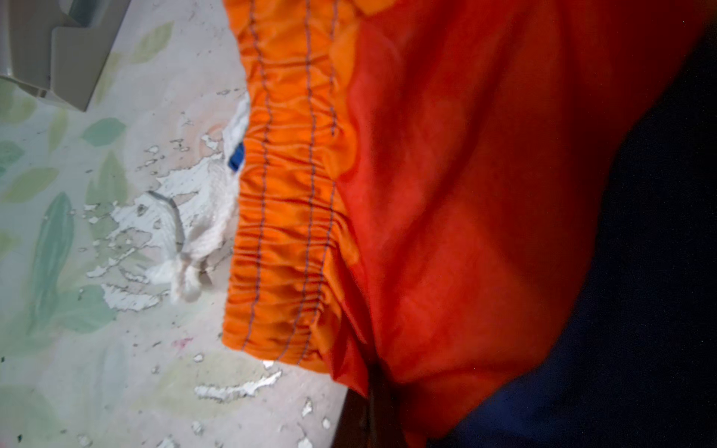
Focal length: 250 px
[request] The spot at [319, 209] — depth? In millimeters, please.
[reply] ~82 millimeters
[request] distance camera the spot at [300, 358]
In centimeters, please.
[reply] ~9.1 centimeters
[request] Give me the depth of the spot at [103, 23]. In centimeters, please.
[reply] ~14.4 centimeters
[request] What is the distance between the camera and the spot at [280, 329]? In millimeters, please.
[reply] ~89 millimeters
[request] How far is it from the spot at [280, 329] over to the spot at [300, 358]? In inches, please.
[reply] ~0.5 inches
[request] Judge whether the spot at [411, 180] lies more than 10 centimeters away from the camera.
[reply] No
